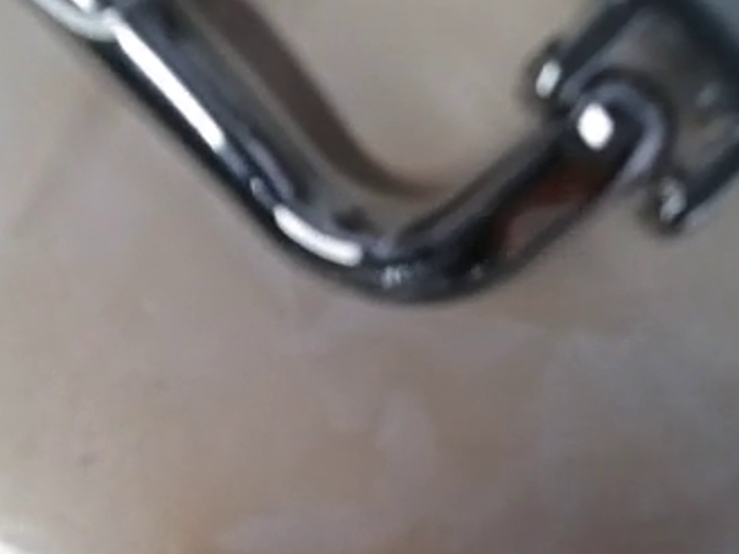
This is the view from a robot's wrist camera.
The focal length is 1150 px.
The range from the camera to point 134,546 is 12cm.
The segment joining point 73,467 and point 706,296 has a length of 7cm.
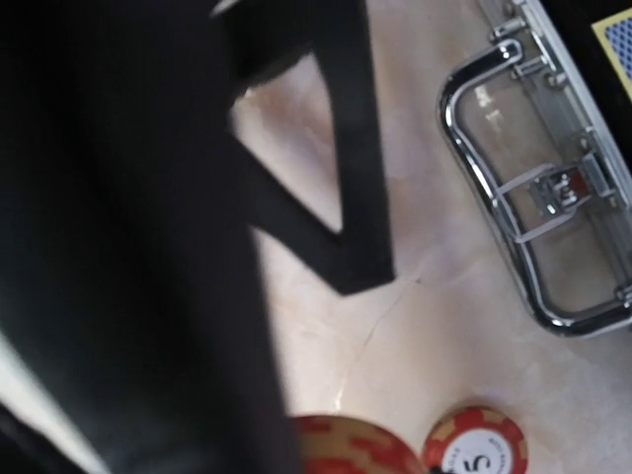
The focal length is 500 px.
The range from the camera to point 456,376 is 18cm.
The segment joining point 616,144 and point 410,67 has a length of 8cm.
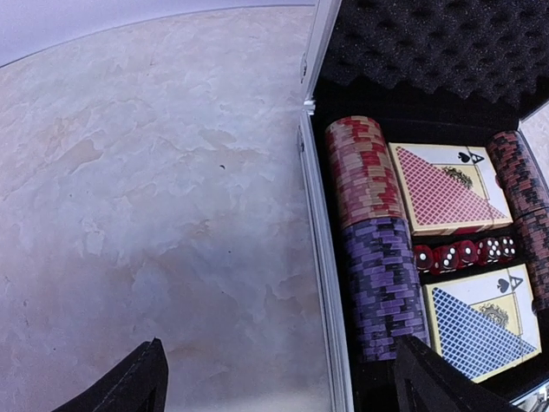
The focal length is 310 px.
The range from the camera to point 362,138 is 17cm.
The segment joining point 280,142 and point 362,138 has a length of 7cm.
